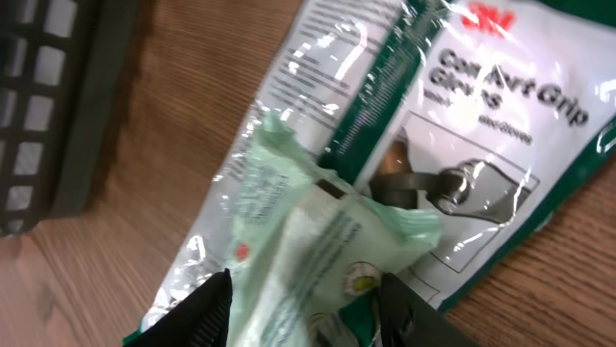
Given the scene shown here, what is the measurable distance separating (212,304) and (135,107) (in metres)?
0.228

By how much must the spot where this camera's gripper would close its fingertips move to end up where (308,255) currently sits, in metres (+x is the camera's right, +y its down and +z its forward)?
(0.001, -0.009, 0.003)

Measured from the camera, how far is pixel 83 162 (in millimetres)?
269

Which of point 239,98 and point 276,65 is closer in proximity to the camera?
point 276,65

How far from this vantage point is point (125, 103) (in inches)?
10.31

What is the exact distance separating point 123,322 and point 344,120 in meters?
0.237

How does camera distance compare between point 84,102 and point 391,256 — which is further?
point 84,102

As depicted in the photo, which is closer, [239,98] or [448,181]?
[448,181]

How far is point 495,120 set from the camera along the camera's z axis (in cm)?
10.1

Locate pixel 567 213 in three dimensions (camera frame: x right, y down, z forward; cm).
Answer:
(8.6, 1.3, 10.1)

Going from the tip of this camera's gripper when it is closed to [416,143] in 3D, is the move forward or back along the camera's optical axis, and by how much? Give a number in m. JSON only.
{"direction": "forward", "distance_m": 0.021}

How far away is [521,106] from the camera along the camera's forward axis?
3.84 inches

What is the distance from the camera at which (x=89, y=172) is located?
10.86 inches

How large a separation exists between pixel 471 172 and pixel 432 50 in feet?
0.152

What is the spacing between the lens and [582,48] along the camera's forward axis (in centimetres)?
9.1

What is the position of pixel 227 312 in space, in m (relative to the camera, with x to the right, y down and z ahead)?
(-0.023, 0.041, 0.091)

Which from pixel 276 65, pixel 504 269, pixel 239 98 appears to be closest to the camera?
pixel 504 269

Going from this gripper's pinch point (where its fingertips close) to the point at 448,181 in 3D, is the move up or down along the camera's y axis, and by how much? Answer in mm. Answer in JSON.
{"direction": "up", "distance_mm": 32}

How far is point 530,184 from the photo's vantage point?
0.312ft

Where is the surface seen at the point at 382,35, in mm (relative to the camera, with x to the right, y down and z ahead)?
(31, -55, 125)

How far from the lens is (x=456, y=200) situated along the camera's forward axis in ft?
0.344

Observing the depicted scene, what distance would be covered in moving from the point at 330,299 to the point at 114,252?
0.228 meters

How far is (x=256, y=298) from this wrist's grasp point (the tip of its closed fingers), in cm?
2.3

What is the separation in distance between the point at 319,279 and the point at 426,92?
0.252 feet

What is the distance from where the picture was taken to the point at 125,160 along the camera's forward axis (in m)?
0.255

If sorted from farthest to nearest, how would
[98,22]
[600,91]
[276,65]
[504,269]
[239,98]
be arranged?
[98,22] → [239,98] → [276,65] → [504,269] → [600,91]

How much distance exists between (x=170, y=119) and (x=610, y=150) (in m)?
0.232
